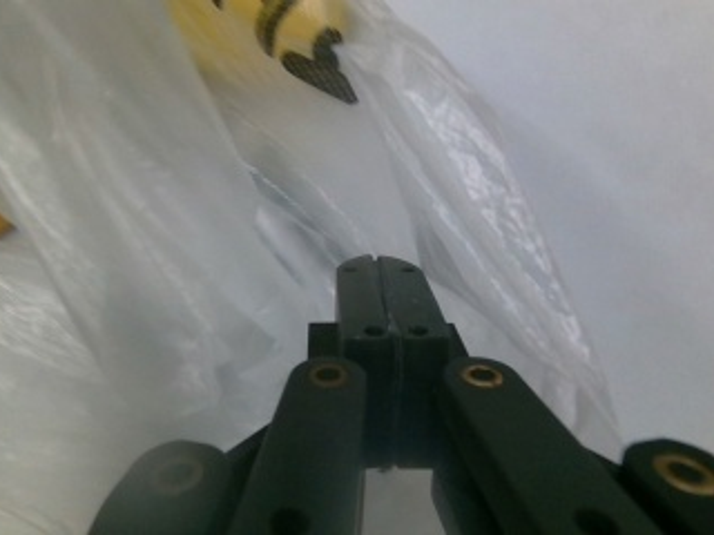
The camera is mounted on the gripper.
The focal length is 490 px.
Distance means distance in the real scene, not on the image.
Prompt: Length of the straight line joining the point at (94, 397) and the point at (487, 382)? Round it.
Response: Roughly 17cm

Prompt: How far does the camera sit from the point at (358, 353)? Round it.
Response: Roughly 8cm

Prompt: Between the point at (94, 397) and the point at (335, 402), which is nearer the lens?
Response: The point at (335, 402)

Prompt: how far away is the point at (311, 471) from the camera in this shot
Round it.
Response: Roughly 5cm

Prompt: Work out how far the point at (340, 473) is from the point at (411, 328). Round it.
Response: Roughly 3cm

Prompt: Report the depth value at the point at (487, 382). Round it.
Response: Roughly 7cm

Prompt: How much distance separates the camera from the point at (411, 328)? Round it.
Response: Roughly 8cm

